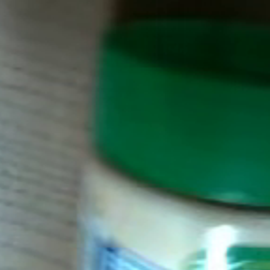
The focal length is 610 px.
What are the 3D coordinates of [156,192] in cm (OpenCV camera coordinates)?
(0.4, 1.1, 12.0)

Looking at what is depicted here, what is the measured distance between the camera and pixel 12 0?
0.510ft

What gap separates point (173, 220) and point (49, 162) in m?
0.065

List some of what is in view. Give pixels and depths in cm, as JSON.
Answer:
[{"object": "jar", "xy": [237, 229], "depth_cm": 11.8}]

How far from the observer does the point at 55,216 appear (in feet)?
0.596

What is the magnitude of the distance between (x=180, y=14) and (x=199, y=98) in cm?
5.7

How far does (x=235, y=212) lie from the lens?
11.7 cm

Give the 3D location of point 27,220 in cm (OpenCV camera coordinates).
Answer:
(-3.3, 2.6, 18.0)

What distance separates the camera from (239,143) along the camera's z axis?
115mm

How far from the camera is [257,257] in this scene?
0.391 ft

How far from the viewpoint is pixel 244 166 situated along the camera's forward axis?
115mm

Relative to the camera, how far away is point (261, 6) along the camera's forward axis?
170 millimetres

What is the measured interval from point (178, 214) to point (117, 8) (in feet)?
0.219

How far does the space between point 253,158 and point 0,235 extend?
9.4cm

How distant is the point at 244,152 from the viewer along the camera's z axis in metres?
0.115
